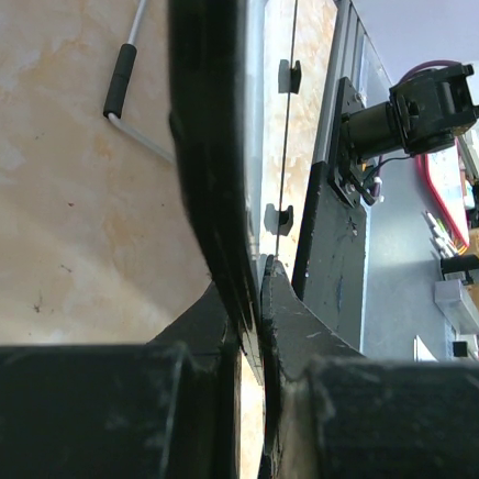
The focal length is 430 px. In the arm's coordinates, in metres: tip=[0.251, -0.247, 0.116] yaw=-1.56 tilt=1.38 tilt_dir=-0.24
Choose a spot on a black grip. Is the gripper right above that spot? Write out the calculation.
Black grip: at (126, 56)
Going straight down, the gripper lands at: (82, 305)
Offset right in the picture: about 0.001 m
Offset up in the picture: about 0.155 m
Picture right, in the arm's axes = (cos(yaw), sin(yaw)) = (cos(-1.56), sin(-1.56)) = (0.011, -1.000)
Picture up, in the arm's axes = (-sin(yaw), cos(yaw)) = (1.000, 0.011)
Move = offset right * picture right + offset up * picture up = 0.001 * (0.011, -1.000) + 0.155 * (1.000, 0.011) = (0.155, 0.001) m
New position = tip + move = (0.251, -0.247) + (0.155, 0.001) = (0.406, -0.246) m
Distance to move = sqrt(0.155^2 + 0.001^2) = 0.155 m
Lined up (within 0.02 m)? 0.155 >= 0.02, so no
